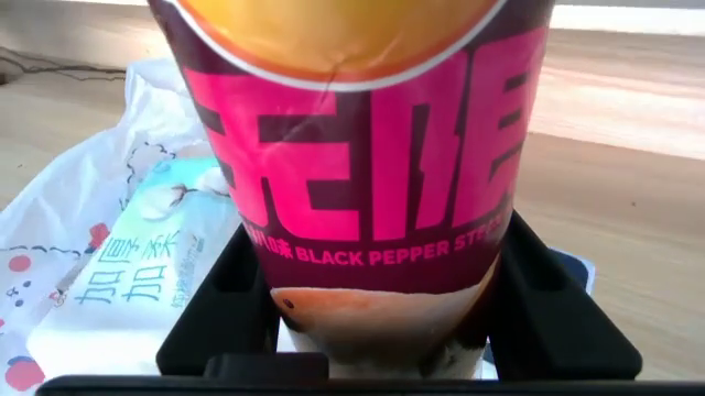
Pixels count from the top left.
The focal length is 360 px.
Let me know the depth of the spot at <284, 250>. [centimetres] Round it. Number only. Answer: 7
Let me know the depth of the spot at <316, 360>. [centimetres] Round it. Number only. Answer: 6
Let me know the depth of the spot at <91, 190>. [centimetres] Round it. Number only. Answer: 31
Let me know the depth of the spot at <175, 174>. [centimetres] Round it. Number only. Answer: 32
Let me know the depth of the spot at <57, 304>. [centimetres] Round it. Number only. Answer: 22
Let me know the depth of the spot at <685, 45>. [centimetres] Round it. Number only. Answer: 36
